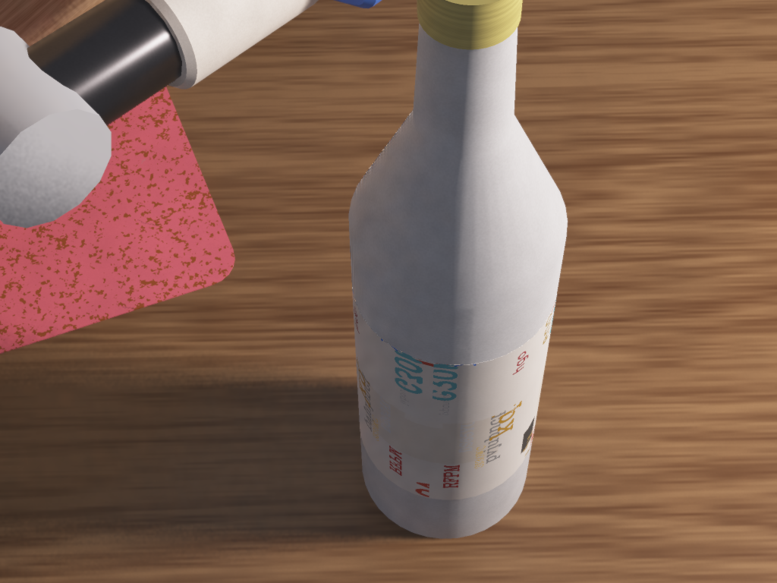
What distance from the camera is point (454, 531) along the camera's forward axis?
0.600 meters

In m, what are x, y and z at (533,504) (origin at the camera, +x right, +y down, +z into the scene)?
(0.066, 0.096, 0.615)

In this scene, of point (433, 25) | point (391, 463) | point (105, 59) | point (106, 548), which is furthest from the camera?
point (106, 548)

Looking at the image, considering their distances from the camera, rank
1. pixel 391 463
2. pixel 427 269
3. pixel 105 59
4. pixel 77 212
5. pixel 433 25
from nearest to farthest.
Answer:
pixel 433 25
pixel 427 269
pixel 105 59
pixel 391 463
pixel 77 212

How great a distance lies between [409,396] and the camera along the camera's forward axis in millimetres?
508

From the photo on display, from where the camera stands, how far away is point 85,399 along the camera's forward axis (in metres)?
0.648

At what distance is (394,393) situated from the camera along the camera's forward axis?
1.683 ft

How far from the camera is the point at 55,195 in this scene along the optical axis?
52.5 cm

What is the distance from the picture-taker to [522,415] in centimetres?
53.7

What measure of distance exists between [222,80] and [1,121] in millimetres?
278

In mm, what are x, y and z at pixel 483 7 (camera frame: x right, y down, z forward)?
(26, -77, 371)

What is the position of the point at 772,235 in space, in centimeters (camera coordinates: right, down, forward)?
(19.7, -2.9, 69.8)

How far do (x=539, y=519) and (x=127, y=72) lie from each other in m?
0.265

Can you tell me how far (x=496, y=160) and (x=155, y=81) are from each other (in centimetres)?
17.9

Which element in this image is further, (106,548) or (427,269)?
(106,548)

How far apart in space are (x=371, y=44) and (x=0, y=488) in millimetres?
324

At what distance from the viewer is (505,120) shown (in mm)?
417

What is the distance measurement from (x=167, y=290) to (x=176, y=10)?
0.184 meters

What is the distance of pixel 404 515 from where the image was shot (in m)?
0.597

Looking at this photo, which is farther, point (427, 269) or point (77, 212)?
point (77, 212)

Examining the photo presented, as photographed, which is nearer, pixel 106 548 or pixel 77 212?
pixel 106 548

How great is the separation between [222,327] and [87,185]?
5.98 inches

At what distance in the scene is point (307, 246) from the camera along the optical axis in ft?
2.286
